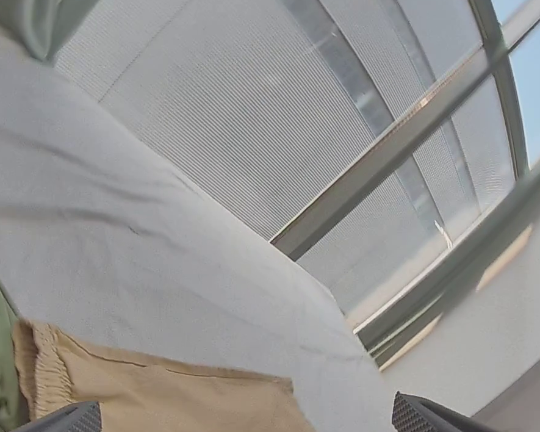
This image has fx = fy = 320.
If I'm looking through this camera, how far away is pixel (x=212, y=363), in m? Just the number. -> 0.41
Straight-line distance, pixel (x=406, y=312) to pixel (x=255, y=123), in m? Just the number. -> 1.55
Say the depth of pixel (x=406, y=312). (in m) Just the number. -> 1.97
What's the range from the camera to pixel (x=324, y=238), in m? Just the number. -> 1.61
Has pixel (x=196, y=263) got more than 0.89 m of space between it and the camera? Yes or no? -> no
